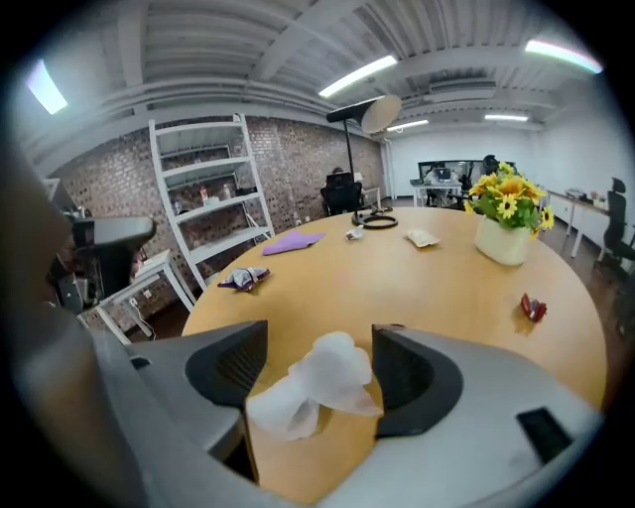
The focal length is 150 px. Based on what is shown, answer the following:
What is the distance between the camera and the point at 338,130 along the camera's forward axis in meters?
3.23

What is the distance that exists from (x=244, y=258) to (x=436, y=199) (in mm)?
3865

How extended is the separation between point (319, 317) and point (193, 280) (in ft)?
7.18

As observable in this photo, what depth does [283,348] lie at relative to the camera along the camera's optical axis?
0.543ft

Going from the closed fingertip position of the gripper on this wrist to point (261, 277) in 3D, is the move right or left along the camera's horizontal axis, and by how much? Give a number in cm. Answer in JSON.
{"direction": "left", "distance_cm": 11.6}

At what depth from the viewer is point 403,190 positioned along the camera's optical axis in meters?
5.23

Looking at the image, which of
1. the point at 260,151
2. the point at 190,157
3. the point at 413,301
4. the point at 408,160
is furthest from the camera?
the point at 408,160

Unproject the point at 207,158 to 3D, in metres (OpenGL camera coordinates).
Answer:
(-1.448, 1.271, -1.536)

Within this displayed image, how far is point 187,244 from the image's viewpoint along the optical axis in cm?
156.1

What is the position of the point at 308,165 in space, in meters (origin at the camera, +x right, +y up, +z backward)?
(-0.176, 1.759, -2.726)

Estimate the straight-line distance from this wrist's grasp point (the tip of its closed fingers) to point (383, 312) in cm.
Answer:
12.7

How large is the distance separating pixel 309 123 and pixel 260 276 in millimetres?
3569

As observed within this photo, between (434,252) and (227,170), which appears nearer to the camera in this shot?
(434,252)

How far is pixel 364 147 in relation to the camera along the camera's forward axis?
4179mm

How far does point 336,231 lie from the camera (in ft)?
1.82

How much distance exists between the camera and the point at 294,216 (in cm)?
268.6

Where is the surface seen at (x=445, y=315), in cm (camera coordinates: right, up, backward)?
(16.4, -7.8, -14.8)

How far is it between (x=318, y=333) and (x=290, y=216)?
261.4 cm

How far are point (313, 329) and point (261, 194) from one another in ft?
5.58

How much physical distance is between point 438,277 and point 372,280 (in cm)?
11.5

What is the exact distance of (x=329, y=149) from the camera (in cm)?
308.3

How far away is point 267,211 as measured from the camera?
1.66m

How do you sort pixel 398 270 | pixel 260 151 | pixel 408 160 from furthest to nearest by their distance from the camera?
pixel 408 160 → pixel 260 151 → pixel 398 270

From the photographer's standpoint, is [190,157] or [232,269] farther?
[190,157]

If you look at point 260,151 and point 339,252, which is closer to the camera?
point 339,252

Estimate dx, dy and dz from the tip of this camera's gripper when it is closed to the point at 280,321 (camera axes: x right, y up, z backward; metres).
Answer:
(-0.047, -0.048, -0.101)

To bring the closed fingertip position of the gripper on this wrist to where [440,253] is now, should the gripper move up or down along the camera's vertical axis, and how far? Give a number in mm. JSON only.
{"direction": "up", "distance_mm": 54}
